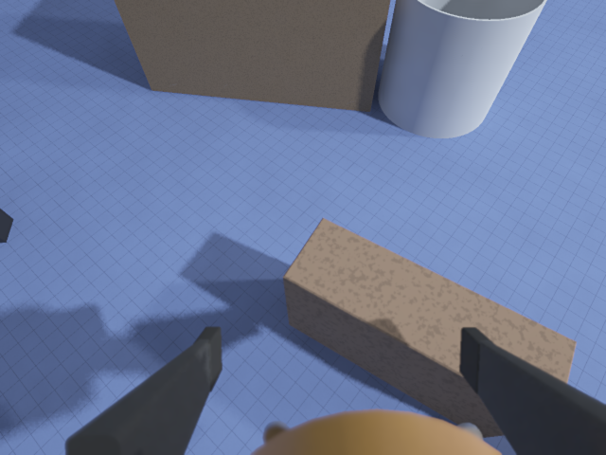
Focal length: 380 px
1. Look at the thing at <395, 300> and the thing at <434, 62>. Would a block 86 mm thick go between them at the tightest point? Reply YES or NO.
YES
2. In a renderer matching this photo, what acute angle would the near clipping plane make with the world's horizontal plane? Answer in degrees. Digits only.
31
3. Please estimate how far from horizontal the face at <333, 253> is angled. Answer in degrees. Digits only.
0
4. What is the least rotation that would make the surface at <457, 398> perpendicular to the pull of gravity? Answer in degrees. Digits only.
90
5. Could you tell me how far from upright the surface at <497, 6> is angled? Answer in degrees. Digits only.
0
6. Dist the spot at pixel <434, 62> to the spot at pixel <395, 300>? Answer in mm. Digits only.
204
